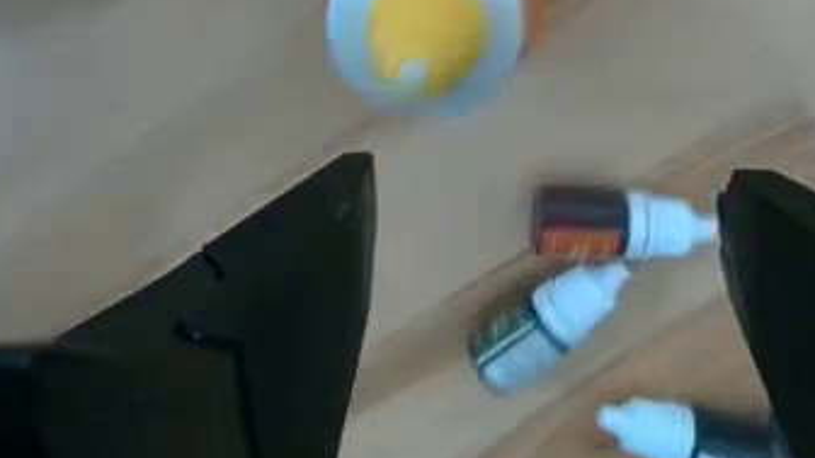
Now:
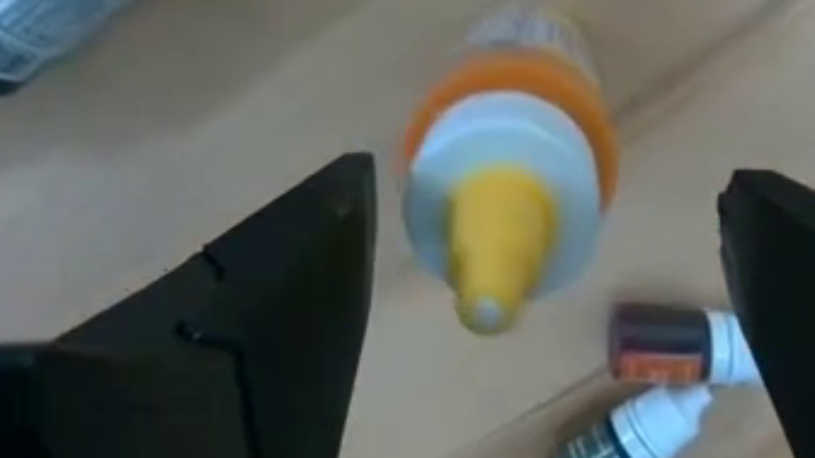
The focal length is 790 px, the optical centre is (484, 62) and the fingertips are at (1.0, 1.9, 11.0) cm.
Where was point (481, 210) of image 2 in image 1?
[406, 13]
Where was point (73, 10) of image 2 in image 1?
out of view
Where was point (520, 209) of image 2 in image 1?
[447, 20]
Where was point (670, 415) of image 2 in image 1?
[589, 291]
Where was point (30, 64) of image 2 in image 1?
out of view
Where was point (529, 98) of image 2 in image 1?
out of view
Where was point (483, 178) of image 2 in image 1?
out of view
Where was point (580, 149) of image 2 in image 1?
out of view
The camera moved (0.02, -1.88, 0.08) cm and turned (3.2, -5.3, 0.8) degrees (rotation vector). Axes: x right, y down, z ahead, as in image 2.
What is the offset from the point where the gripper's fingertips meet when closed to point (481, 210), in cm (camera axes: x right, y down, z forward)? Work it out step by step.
Same point in image 1: (406, 13)
Lens distortion: small
Corrected for the turn = (406, 13) rotated by (-3.2, 5.3, -0.8) degrees = (479, 58)
Shift in y = 58 - 210 = -152 px
Pixels from centre = 58 - 62 = -4 px
Depth = (focal length · move down - pixels from centre · move ahead) / shift = (790 · (-1.88) - (-4) · 0.08) / (-152) = (-1485.2 - (-0.32)) / (-152) = -1484.88 / (-152) = 9.8 cm
Right of the camera = (x - centre x) · depth / focal length = (481 - 484) · 9.8 / 790 = 0.0 cm
Down from the camera = (y - centre y) · depth / focal length = (210 - 62) · 9.8 / 790 = 1.8 cm
Offset = (right, down, depth) - fingertips = (0.0, 1.8, 9.8) - (1.0, 1.9, 11.0) = (-1.0, -0.1, -1.2) cm
If I closed now, would that point be between the fingertips? yes
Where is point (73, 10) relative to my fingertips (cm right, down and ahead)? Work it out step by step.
Same point in image 1: out of view, so can't triangulate
Depth by eye ≈ 17.5 cm
Right of the camera = (x - centre x) · depth / focal length = (73 - 484) · 17.5 / 790 = -9.1 cm
Down from the camera = (y - centre y) · depth / focal length = (10 - 62) · 17.5 / 790 = -1.2 cm
Offset = (right, down, depth) - fingertips = (-9.1, -1.2, 17.5) - (1.0, 1.9, 11.0) = (-10.1, -3.1, 6.5) cm
If I closed now, would that point be between the fingertips? no
